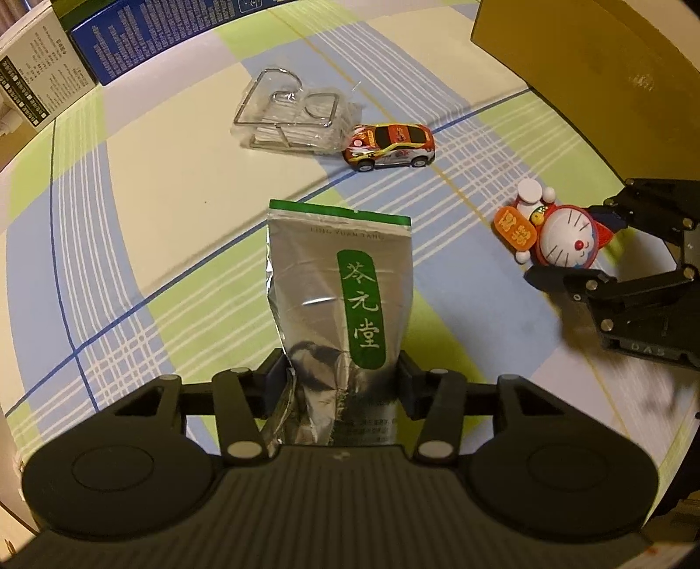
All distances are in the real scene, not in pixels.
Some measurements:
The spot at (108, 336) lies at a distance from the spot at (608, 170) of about 17 inches.
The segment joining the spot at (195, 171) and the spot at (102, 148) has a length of 5 inches.
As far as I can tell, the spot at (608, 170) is 9 inches from the camera.
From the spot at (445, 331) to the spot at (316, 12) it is 14 inches.
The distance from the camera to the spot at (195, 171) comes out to 8 inches.
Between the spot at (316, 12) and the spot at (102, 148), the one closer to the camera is the spot at (102, 148).
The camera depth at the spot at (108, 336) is 7 inches.
